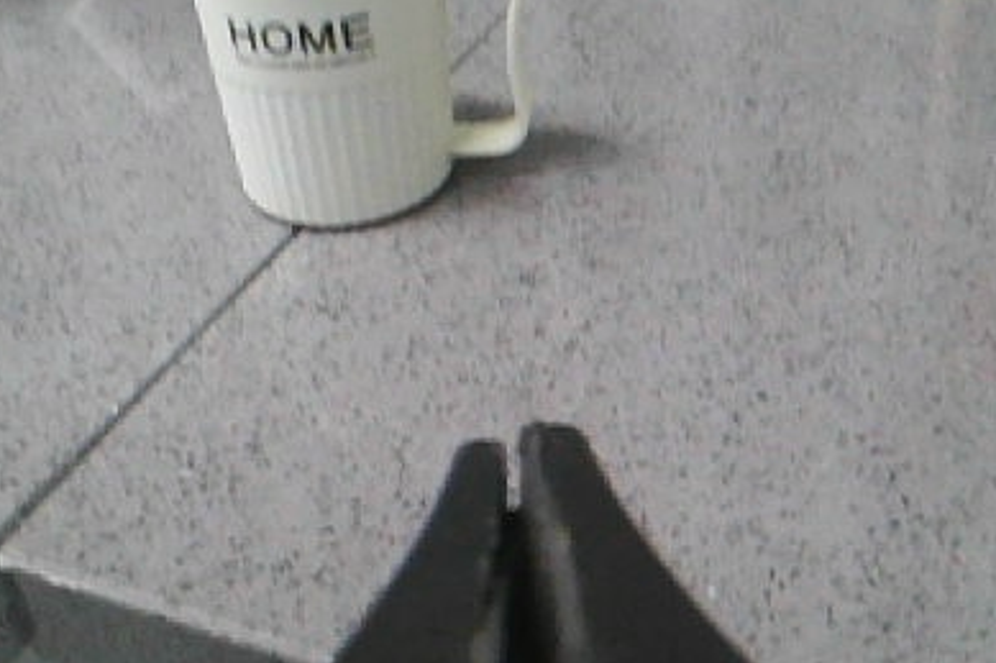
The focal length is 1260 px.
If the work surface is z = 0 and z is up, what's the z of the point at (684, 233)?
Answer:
0.0 centimeters
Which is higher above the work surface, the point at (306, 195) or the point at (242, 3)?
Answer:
the point at (242, 3)
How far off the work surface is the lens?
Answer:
23.9 centimeters
